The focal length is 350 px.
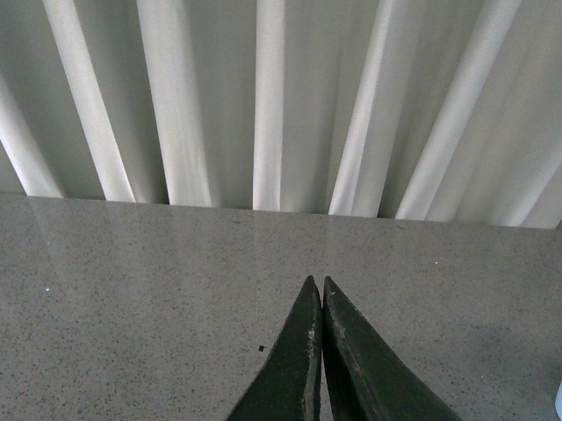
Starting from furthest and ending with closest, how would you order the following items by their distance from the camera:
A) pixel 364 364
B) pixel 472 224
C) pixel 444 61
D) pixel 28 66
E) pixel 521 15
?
1. pixel 472 224
2. pixel 28 66
3. pixel 444 61
4. pixel 521 15
5. pixel 364 364

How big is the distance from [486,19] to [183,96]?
1.291 ft

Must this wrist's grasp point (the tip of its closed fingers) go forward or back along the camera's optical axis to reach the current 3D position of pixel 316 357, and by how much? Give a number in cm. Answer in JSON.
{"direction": "back", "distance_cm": 3.2}

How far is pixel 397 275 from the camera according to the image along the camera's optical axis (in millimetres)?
485

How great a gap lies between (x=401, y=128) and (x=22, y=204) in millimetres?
659

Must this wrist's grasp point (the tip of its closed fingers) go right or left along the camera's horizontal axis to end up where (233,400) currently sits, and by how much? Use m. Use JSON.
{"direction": "left", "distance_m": 0.053}

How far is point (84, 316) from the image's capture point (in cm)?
41.0

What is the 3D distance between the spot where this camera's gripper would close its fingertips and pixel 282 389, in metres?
0.043

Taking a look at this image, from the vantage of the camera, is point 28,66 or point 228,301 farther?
point 28,66

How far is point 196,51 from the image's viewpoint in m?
0.462

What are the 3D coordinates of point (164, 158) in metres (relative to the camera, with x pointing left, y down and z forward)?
(0.189, -0.093, 0.572)

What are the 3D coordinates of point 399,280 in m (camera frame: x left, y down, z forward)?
(-0.162, 0.089, 0.477)

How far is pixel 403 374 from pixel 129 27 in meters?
0.558

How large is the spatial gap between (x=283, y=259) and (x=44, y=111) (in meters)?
0.454

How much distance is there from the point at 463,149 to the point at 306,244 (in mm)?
275

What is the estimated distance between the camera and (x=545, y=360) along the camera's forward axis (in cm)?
37.4

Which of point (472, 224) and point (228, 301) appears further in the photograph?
point (472, 224)

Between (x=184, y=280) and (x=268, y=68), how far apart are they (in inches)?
11.91

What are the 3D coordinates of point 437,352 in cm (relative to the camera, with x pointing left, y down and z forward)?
(-17.3, 15.0, 38.2)

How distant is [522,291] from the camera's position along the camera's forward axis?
463 mm

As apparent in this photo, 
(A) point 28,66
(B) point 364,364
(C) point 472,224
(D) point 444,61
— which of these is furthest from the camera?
(C) point 472,224

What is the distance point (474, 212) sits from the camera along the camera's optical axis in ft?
2.023

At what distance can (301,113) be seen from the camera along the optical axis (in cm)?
51.4

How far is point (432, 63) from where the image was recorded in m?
0.485

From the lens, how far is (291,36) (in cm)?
44.0

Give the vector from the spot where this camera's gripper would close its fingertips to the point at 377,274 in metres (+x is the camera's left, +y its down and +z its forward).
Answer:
(-0.126, 0.061, 0.384)

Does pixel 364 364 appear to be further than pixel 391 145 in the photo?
No
